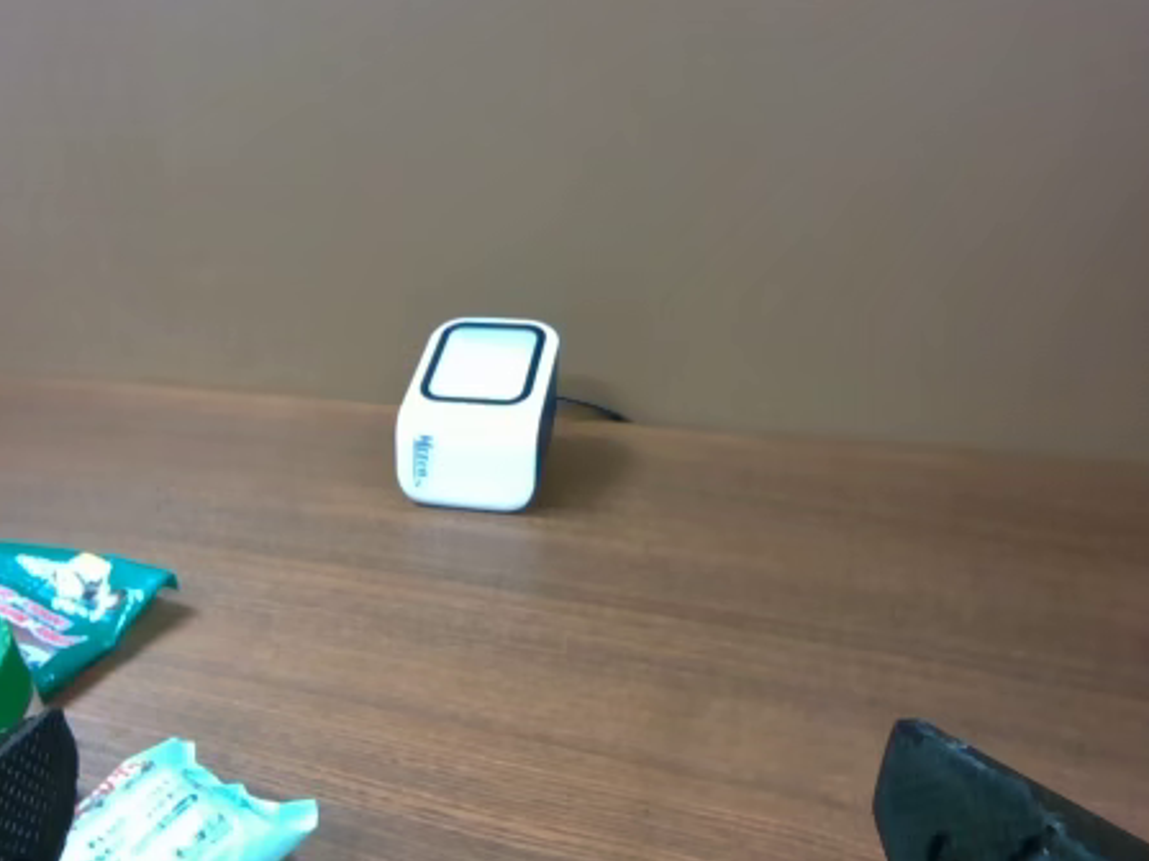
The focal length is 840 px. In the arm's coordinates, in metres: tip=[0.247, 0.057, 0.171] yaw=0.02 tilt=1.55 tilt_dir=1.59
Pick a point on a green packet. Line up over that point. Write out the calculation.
Green packet: pixel (70, 595)
Where the gripper would land: below the picture
Offset right in the picture ≈ -0.216 m
Offset up in the picture ≈ 0.279 m
Picture right, in the arm's axes = (cos(yaw), sin(yaw)) = (cos(0.02), sin(0.02)) = (1.000, 0.020)
Picture up, in the arm's axes = (-sin(yaw), cos(yaw)) = (-0.020, 1.000)
Move = offset right × picture right + offset up × picture up = -0.216 × (1.000, 0.020) + 0.279 × (-0.020, 1.000) = (-0.222, 0.275) m
Goal = tip + move = (0.247, 0.057) + (-0.222, 0.275) = (0.025, 0.332) m
Distance to move = √((-0.222)² + 0.275²) = 0.353 m
Lined up before moving (within 0.02 m)? 0.353 ≥ 0.02, so no
